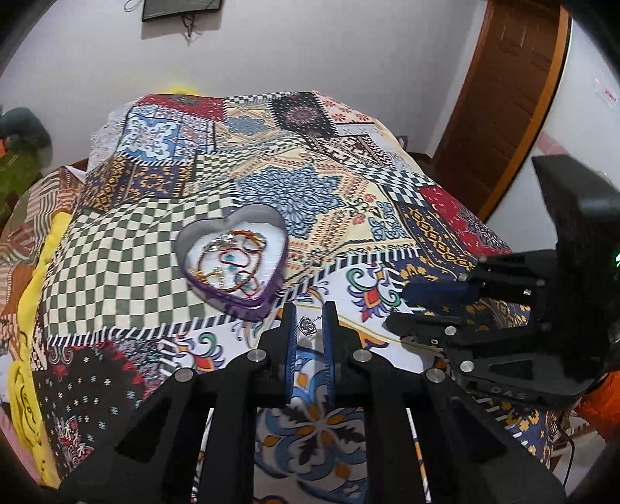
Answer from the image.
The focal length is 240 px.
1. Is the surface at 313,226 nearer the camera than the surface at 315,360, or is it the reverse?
Should be the surface at 315,360.
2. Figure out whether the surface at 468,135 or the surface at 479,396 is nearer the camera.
The surface at 479,396 is closest.
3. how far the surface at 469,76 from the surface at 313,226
I get 2184 mm.
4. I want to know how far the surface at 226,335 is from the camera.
It's 171 mm away.
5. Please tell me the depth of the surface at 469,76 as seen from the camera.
Somewhere near 1247 mm.
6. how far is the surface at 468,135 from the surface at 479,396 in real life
My estimate is 2098 mm.
